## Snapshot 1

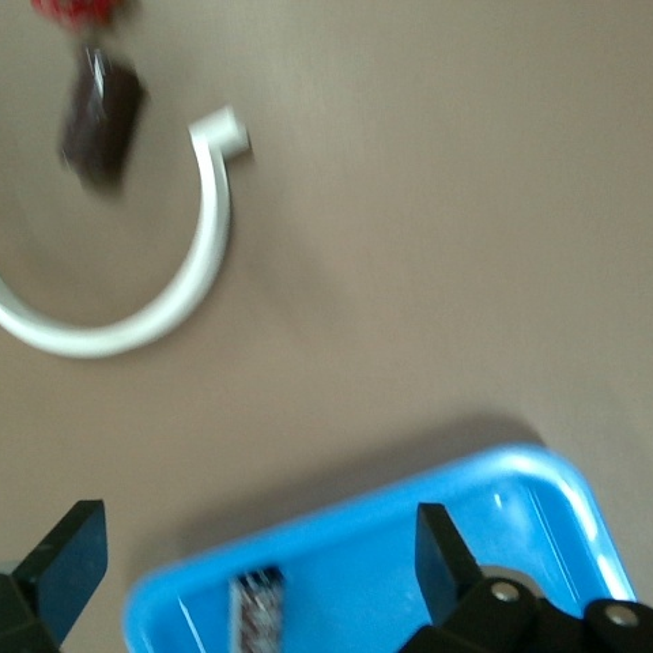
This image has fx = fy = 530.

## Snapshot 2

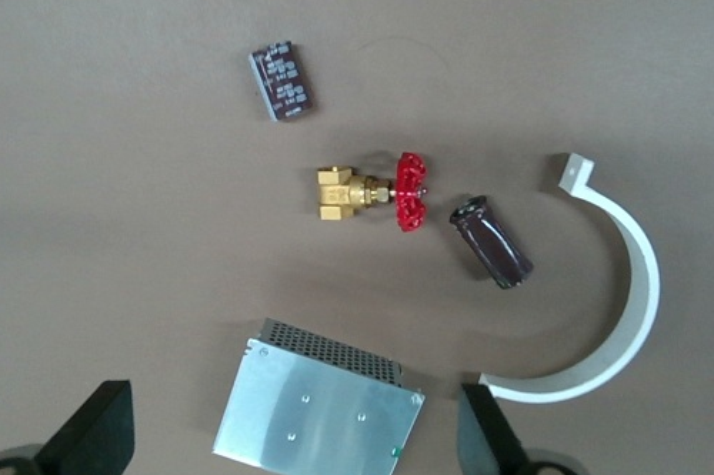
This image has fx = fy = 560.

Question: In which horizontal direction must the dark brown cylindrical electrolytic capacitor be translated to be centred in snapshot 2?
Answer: Left.

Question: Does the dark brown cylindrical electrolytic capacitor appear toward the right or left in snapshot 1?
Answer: Left.

